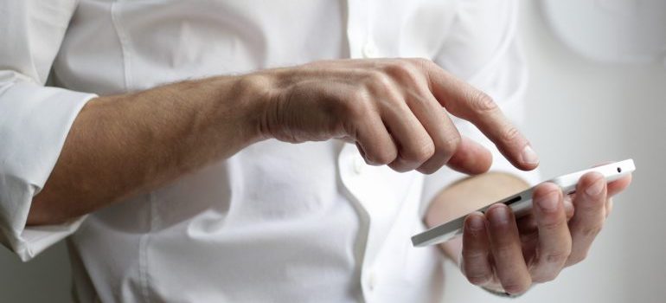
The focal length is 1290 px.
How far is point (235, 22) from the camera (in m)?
0.872
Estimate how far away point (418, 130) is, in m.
0.718
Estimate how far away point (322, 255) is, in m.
0.896
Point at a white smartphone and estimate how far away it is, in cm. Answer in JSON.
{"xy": [522, 201], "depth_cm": 76.9}
